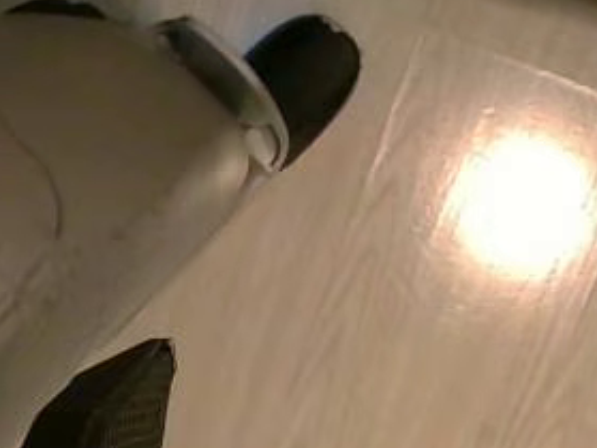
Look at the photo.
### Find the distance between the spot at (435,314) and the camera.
~654 millimeters

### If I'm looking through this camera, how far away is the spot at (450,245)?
~641 millimeters

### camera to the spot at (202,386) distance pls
~684 millimeters

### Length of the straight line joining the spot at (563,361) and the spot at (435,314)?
~110 millimeters

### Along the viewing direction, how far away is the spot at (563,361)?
~659 millimeters

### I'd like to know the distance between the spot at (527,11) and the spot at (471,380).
~280 millimeters

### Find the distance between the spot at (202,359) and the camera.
~678 millimeters

